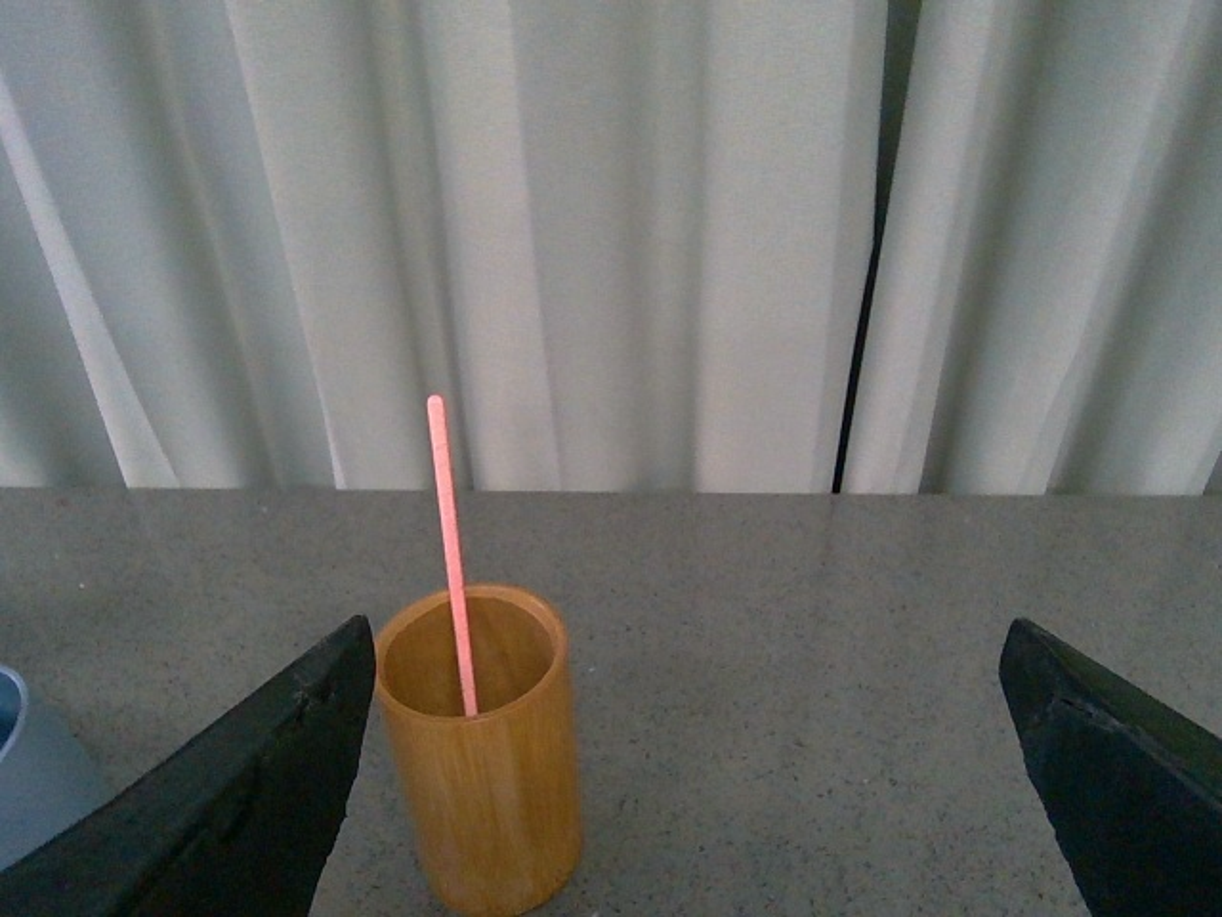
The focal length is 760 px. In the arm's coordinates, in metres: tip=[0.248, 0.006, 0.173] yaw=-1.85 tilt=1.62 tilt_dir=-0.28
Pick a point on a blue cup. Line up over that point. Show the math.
Blue cup: pixel (52, 784)
Spot straight below the gripper: below the picture
Gap right in the picture ≈ -0.242 m
Gap up in the picture ≈ 0.137 m
Picture right, in the arm's axes = (cos(yaw), sin(yaw)) = (cos(-1.85), sin(-1.85)) = (-0.276, -0.961)
Picture up, in the arm's axes = (-sin(yaw), cos(yaw)) = (0.961, -0.276)
Move = gap right × picture right + gap up × picture up = -0.242 × (-0.276, -0.961) + 0.137 × (0.961, -0.276) = (0.198, 0.195) m
New position = tip + move = (0.248, 0.006) + (0.198, 0.195) = (0.446, 0.201) m
Length of the move = √(0.198² + 0.195²) = 0.278 m
Lined up before moving (within 0.02 m)? 0.278 ≥ 0.02, so no
